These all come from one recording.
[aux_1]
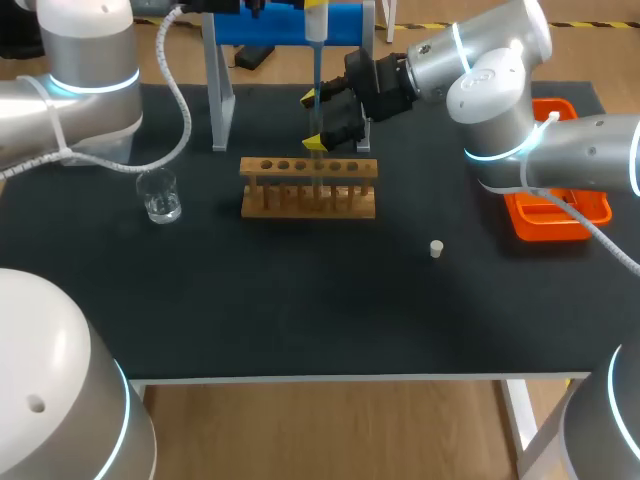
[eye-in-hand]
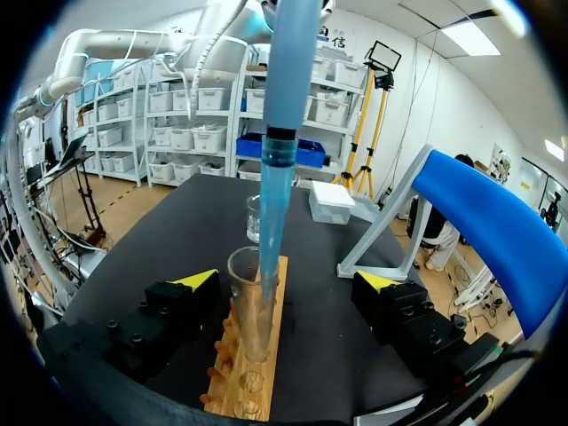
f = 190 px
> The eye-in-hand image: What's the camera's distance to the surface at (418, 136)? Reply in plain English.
The depth of the surface at (418, 136) is 1.98 m.
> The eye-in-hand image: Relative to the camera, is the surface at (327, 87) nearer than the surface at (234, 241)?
No
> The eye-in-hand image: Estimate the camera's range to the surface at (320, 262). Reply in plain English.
The surface at (320, 262) lies at roughly 0.36 m from the camera.
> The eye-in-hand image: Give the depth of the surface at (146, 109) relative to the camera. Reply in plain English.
The distance between the lens and the surface at (146, 109) is 1.49 m.
